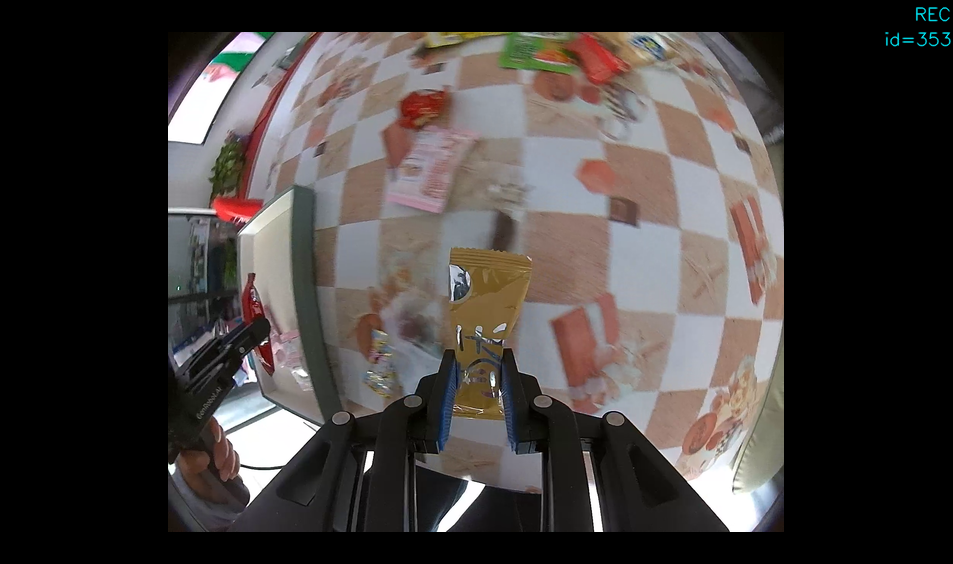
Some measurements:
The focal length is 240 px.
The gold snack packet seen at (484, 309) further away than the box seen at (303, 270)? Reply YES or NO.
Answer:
NO.
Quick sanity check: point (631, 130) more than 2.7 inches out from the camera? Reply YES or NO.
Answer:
YES.
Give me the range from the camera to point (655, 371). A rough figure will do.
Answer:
Approximately 6 inches.
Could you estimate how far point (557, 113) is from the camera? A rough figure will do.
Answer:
Approximately 6 inches.
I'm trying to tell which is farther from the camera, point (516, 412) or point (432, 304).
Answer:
Point (432, 304).
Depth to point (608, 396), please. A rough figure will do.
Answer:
Approximately 6 inches.
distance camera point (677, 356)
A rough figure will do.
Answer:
Approximately 5 inches.
